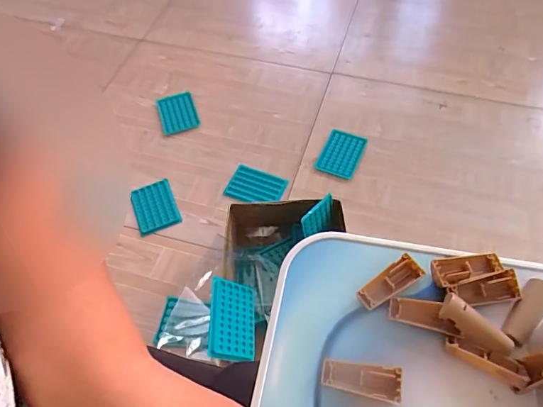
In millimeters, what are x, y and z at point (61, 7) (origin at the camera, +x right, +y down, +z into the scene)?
(-719, -674, 1471)

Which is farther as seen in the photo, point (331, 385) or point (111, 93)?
point (111, 93)

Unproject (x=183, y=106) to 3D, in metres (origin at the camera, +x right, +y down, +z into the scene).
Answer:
(-0.233, -0.259, 1.119)

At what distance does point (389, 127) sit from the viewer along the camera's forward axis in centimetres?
105.1

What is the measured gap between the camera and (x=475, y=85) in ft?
3.765

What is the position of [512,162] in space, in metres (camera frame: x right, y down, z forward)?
(0.598, -0.101, 0.997)

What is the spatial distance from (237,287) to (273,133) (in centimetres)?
47.1

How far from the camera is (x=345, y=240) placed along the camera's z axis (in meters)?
0.317

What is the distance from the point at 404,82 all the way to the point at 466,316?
1014mm

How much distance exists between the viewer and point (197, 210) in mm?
964

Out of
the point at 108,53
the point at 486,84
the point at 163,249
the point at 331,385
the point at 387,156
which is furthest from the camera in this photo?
the point at 108,53

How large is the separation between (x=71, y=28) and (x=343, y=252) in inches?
56.81

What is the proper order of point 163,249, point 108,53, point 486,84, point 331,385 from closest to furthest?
point 331,385, point 163,249, point 486,84, point 108,53

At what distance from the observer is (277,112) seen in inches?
43.55

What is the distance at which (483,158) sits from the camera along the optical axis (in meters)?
1.019

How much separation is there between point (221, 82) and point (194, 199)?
384 mm

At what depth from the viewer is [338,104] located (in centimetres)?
113.8

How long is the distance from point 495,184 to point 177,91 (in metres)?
0.861

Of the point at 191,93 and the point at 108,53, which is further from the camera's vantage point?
the point at 108,53

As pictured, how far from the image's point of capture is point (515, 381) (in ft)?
0.810

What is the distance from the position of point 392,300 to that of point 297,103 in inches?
36.84

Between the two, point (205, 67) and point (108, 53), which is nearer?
point (205, 67)

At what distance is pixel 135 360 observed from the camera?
219 millimetres
